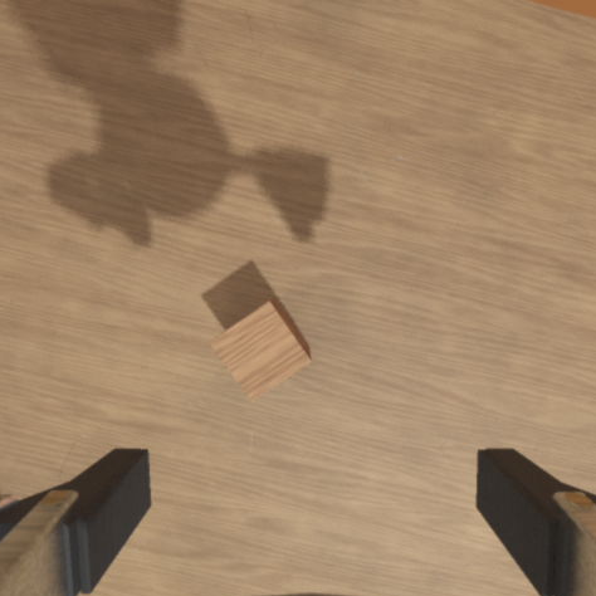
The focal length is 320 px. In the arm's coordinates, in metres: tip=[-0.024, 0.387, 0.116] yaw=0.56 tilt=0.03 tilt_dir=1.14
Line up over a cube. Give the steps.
Cube: at (262, 350)
Where the gripper would land: (304, 357)
Offset right in the image ≈ -0.027 m
Offset up in the image ≈ 0.016 m
Image right, in the arm's axes = (cos(yaw), sin(yaw)) = (cos(0.56), sin(0.56)) = (0.847, 0.531)
Image up, in the arm's axes = (-sin(yaw), cos(yaw)) = (-0.531, 0.847)
Move = offset right × image right + offset up × image up = -0.027 × (0.847, 0.531) + 0.016 × (-0.531, 0.847) = (-0.031, -0.001) m
Goal = tip + move = (-0.024, 0.387) + (-0.031, -0.001) = (-0.055, 0.386) m
Length of the move = √((-0.031)² + (-0.001)²) = 0.031 m
Lined up before the move (within 0.02 m)? 0.031 ≥ 0.02, so no
